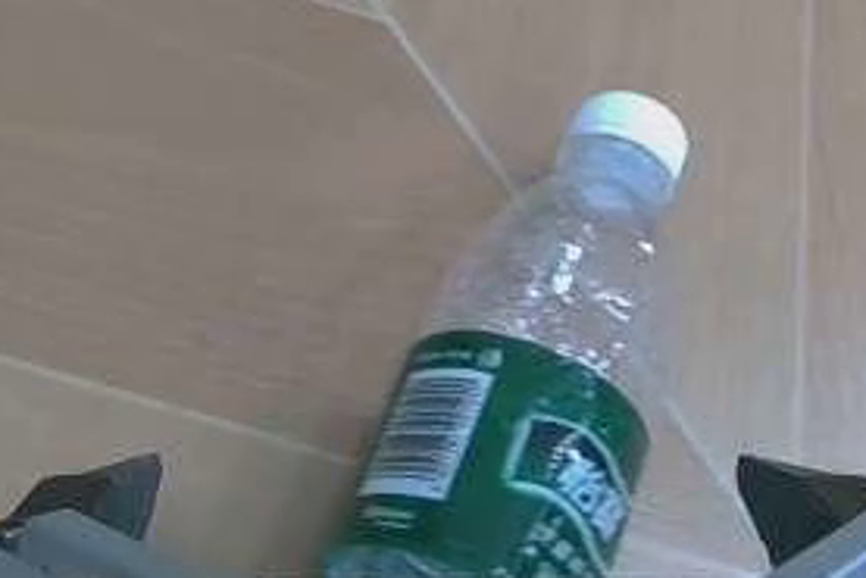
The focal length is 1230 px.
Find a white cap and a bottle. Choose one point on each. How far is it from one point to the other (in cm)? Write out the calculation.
White cap: pixel (626, 114), depth ≈ 32.4 cm
Bottle: pixel (508, 457), depth ≈ 24.7 cm
Gap in the image plane ≈ 8.4 cm
Depth gap = 32.4 − 24.7 = 7.7 cm
Distance = √(gap in the image plane² + depth gap²) = √(8.4² + 7.7²) = 11.4 cm
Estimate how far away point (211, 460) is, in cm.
29.7
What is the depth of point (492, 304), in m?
0.275
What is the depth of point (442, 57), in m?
0.379
